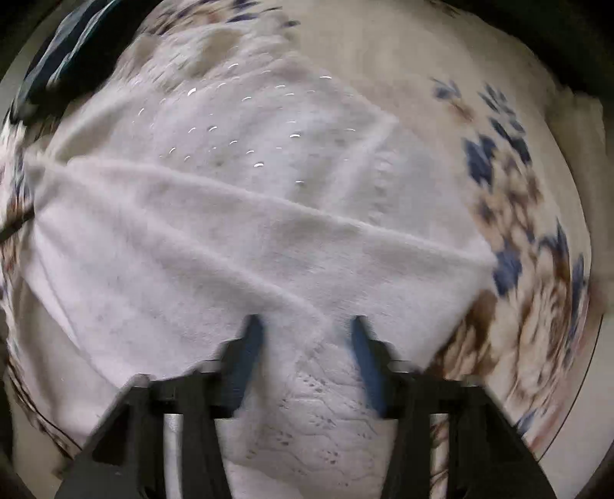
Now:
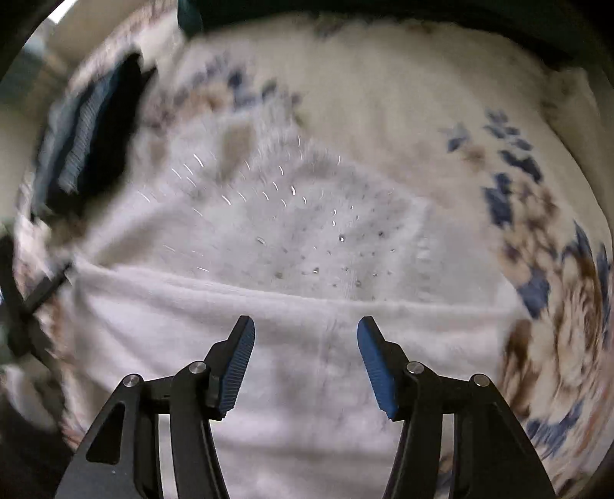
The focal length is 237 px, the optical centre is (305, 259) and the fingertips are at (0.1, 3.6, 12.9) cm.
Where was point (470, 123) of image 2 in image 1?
[464, 86]
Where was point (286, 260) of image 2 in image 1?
[232, 150]
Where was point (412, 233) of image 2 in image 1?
[374, 144]
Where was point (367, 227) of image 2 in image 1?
[325, 132]
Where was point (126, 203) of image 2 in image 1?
[100, 95]
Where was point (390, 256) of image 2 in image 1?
[345, 164]
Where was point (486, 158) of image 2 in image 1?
[474, 119]
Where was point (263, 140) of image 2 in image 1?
[246, 45]
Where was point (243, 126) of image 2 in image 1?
[232, 32]
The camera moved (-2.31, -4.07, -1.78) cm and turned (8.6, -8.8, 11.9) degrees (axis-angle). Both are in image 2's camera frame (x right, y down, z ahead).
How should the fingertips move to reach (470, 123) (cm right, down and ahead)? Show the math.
Same point in image 1: (464, 86)
Lens distortion: too large to triangulate
Estimated depth ≈ 16.0 cm
Right of the camera ≈ 16.1 cm
Down from the camera ≈ -13.2 cm
From the fingertips = (right, down, depth) - fingertips = (16.1, -13.2, 16.0) - (0.1, 3.6, 12.9) = (16.0, -16.8, 3.1) cm
Between the fingers? no
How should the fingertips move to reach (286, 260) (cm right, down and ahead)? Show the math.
Same point in image 1: (232, 150)
Lens distortion: too large to triangulate
Estimated depth ≈ 16.7 cm
Right of the camera = (x - centre x) * depth / focal length = (286 - 305) * 16.7 / 237 = -1.3 cm
Down from the camera = (y - centre y) * depth / focal length = (260 - 259) * 16.7 / 237 = 0.1 cm
From the fingertips = (right, down, depth) - fingertips = (-1.3, 0.1, 16.7) - (0.1, 3.6, 12.9) = (-1.4, -3.5, 3.8) cm
Between the fingers? no
